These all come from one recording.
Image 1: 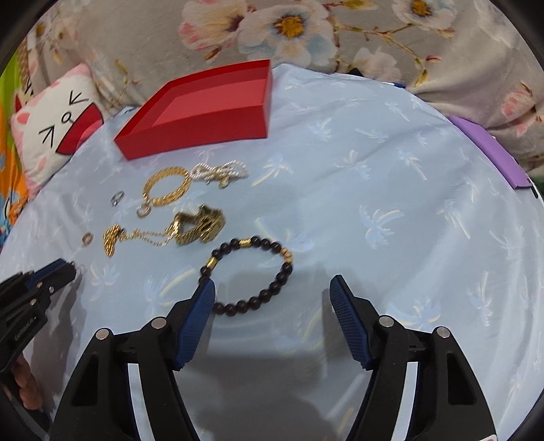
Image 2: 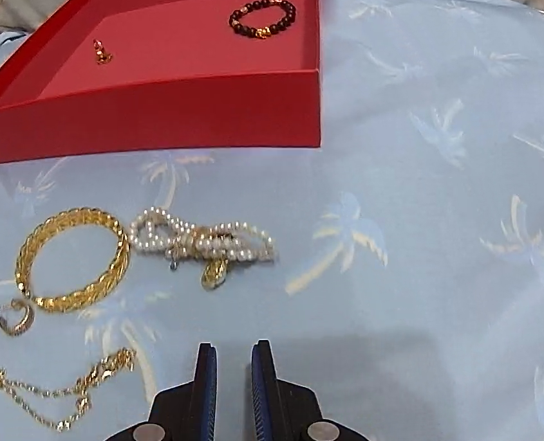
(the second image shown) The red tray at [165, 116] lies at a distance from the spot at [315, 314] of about 0.128 m.
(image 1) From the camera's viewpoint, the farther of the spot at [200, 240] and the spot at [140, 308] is the spot at [200, 240].
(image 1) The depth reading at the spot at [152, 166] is 0.249 m.
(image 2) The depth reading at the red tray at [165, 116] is 0.200 m.
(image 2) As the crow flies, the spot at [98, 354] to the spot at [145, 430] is 0.077 m.
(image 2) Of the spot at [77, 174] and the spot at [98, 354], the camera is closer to the spot at [98, 354].
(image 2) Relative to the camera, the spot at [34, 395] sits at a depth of 0.122 m.
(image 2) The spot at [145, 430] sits 0.070 m from the camera.
